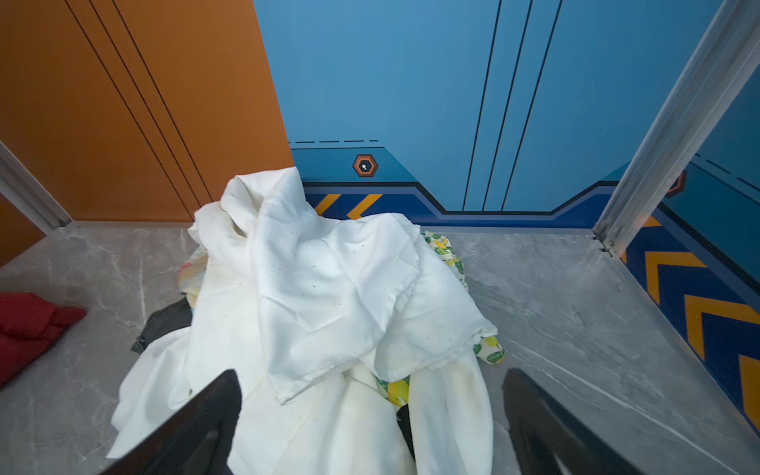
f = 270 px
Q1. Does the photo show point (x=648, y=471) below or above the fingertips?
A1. Below.

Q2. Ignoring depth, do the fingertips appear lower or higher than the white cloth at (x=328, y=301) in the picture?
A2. Lower.

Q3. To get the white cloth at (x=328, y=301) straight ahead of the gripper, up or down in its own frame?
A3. Down.

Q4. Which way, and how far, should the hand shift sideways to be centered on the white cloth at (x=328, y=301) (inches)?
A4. 1.5 in to the left.

